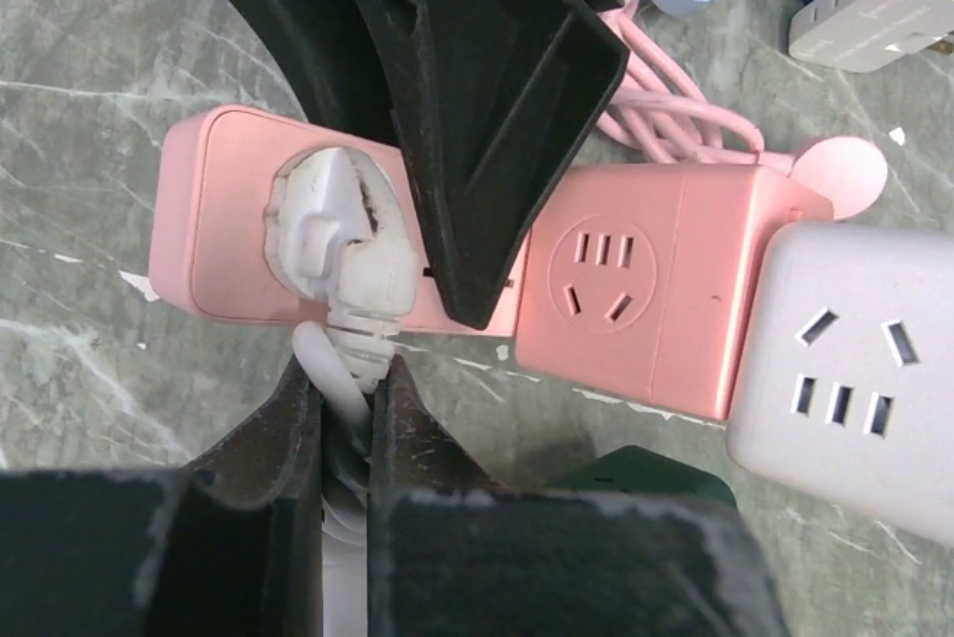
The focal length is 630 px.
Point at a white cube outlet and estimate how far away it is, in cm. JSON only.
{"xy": [892, 376], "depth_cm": 11.4}
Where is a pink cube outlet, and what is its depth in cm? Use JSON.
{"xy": [647, 289], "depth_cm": 15.0}
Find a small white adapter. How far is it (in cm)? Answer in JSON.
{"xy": [885, 6], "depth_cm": 27.4}
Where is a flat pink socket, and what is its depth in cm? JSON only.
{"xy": [210, 216], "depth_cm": 12.2}
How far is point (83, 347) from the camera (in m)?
0.273
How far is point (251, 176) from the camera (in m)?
0.127
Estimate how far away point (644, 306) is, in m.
0.150
